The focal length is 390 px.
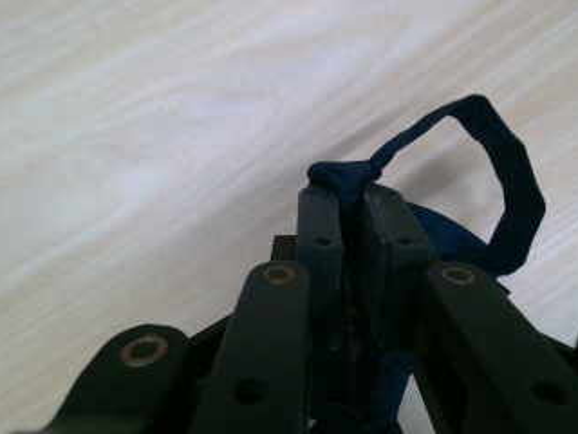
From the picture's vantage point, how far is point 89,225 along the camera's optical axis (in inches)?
5.62

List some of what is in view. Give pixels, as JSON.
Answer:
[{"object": "dark blue strap", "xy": [506, 194]}]

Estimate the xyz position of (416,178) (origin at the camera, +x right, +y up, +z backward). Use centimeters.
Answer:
(4.6, 1.4, -13.8)

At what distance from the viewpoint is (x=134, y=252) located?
14.1cm

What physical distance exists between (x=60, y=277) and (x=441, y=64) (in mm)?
156

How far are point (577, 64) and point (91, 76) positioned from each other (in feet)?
0.593

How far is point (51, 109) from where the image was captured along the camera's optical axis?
0.148 metres

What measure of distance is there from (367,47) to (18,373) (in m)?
0.167

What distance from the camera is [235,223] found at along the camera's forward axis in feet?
0.458

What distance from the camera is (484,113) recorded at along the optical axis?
0.365 ft

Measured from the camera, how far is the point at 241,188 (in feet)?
0.462

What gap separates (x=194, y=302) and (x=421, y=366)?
3.34 inches

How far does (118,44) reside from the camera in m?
0.149

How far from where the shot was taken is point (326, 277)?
0.276 feet

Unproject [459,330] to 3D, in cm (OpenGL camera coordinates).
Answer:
(2.7, -1.8, -5.9)
